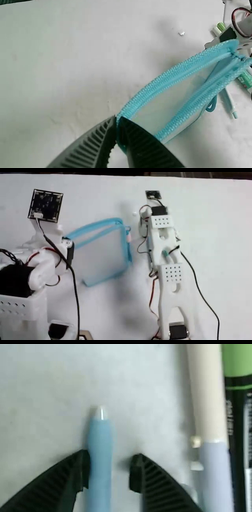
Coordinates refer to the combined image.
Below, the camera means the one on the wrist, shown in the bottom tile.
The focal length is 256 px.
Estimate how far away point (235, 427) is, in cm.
12.7
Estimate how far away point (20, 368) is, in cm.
11.5
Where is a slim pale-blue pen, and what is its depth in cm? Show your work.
Pixel: (99, 460)
Edges: (88, 483), (110, 484)
Size in the image = √((110 − 88)² + (484 − 483)²) = 22 px
Actual size ≈ 1.2 cm
Depth = focal length × actual size ÷ size in the image = 256 × 1.2 ÷ 22 = 14.0 cm
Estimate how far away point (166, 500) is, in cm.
9.5
